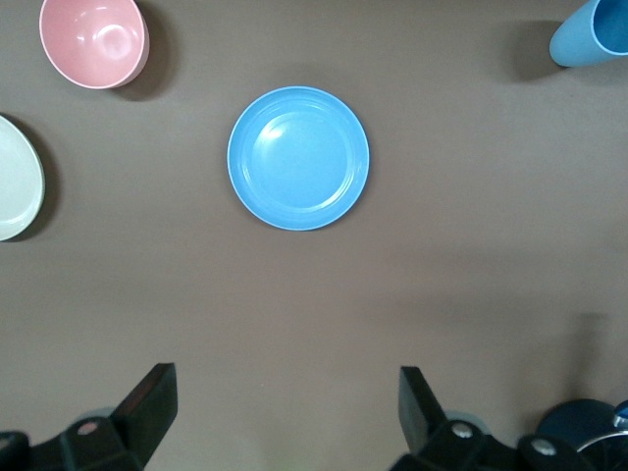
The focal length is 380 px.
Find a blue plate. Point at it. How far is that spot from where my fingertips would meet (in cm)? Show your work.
Where the fingertips would meet: pixel (291, 375), depth ≈ 16.4 cm
Blue plate: pixel (297, 159), depth ≈ 54.8 cm
Ahead = object depth - fingertip depth = 54.8 - 16.4 = 38.4 cm
Right of the fingertips ≈ -1.6 cm
Down from the fingertips ≈ -17.2 cm
Straight-line distance = √(ahead² + right² + down²) = √(38.4² + (-1.6)² + (-17.2)²) = 42.1 cm
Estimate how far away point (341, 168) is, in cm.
54.7
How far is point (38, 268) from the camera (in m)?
0.602
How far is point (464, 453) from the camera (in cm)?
9.5
